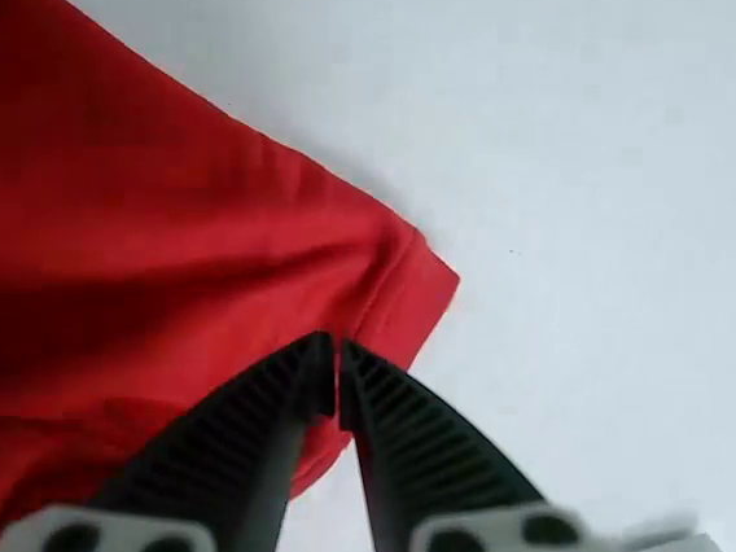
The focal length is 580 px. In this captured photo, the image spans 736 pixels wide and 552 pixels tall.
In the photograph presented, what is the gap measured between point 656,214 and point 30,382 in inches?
8.71

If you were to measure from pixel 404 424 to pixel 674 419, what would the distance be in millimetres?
186

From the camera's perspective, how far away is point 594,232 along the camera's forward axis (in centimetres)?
21.9

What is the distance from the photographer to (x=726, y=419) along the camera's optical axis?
0.248m

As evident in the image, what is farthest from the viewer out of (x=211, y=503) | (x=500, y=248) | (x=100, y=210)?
(x=500, y=248)

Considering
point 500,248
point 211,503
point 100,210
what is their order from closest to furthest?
point 211,503 < point 100,210 < point 500,248

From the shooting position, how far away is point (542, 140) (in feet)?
0.684

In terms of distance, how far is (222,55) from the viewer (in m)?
0.178

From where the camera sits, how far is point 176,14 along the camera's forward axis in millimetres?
173

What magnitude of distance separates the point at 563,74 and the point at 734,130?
0.254 ft

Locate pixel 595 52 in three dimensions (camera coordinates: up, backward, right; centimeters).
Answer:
(7.9, -20.8, 8.1)

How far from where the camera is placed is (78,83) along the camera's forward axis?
0.545 feet

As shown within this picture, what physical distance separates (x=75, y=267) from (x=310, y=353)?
8.6 centimetres

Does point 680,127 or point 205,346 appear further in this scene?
point 680,127

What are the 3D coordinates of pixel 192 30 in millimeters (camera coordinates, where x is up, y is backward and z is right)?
(74, -175, -53)

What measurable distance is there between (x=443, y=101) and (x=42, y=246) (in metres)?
0.132

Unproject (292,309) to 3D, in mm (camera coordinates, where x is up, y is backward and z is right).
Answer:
(-10, -185, -24)

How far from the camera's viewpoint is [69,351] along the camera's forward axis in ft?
0.555

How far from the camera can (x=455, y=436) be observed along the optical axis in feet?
0.324

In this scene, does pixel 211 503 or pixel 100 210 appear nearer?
pixel 211 503

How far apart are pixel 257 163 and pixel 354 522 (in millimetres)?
131

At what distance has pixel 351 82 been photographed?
0.189 metres

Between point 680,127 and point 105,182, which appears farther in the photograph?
point 680,127
